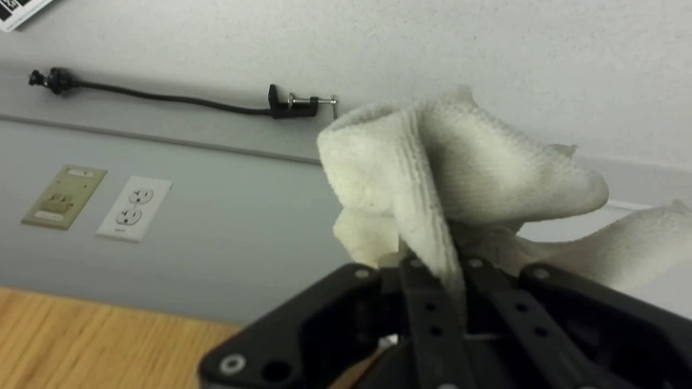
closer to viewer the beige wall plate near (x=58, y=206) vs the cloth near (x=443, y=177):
cloth
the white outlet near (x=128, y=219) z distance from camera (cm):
60.6
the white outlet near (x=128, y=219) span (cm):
11.4
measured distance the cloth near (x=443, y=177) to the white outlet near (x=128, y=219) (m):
0.594
